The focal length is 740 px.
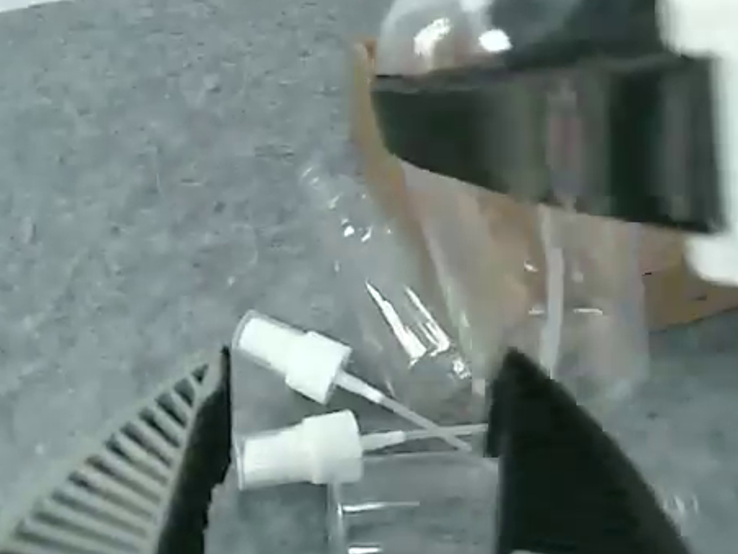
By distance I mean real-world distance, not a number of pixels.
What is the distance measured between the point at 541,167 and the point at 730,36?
0.027 meters

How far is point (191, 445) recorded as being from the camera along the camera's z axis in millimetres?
100

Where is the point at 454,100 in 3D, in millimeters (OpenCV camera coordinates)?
(12, -26, 108)

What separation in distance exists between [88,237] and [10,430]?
0.079 m

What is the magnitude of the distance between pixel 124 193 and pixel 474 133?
22.0 centimetres

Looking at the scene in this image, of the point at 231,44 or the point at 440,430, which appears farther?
the point at 231,44

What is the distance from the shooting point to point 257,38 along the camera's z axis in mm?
357

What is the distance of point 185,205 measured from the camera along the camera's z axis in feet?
0.953

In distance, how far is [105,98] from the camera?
327 millimetres

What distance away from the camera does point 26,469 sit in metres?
0.229

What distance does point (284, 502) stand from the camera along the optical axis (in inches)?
9.03

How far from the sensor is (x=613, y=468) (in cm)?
9.6

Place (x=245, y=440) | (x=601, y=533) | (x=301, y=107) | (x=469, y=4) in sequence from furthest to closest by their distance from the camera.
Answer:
(x=301, y=107), (x=245, y=440), (x=469, y=4), (x=601, y=533)

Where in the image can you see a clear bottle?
(400, 322)

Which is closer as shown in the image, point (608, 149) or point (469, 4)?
point (608, 149)

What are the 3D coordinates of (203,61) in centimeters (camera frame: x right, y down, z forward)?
(-7.9, -10.3, 34.5)

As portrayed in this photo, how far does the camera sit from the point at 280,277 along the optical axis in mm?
274

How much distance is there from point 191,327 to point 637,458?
0.154 m
